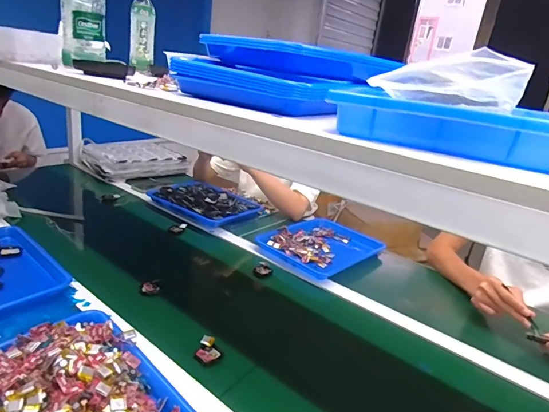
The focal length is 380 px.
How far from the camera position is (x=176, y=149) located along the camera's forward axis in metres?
1.478

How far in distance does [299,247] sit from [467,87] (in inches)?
29.20

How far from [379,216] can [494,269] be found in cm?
158.9

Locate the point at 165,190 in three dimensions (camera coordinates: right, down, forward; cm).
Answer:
(-34.0, -4.7, 117.9)

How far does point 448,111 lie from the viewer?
0.339m

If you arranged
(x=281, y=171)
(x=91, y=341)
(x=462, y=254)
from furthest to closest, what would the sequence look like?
(x=462, y=254) → (x=91, y=341) → (x=281, y=171)

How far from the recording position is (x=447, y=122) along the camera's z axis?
1.151 feet

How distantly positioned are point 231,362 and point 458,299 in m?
0.608

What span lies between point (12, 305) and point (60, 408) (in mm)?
284

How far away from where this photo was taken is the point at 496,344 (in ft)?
2.744

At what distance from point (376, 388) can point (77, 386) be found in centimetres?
96.0

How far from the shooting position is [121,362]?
1.812 feet

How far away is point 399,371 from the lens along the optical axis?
117.7 centimetres

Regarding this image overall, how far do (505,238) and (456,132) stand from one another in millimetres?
103

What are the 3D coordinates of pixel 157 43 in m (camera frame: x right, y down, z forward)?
(-0.313, -0.437, 1.001)

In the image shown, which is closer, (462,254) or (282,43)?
(282,43)

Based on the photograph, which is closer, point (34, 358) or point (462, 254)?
point (34, 358)

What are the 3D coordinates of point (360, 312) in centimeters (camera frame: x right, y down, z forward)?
(18.8, 23.2, 85.0)

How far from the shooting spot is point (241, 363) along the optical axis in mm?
640

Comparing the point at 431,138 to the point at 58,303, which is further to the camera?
the point at 58,303

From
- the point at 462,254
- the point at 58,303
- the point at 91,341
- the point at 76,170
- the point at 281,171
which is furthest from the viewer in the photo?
the point at 76,170

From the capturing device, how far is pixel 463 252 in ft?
3.899

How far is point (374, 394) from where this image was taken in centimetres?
118.5
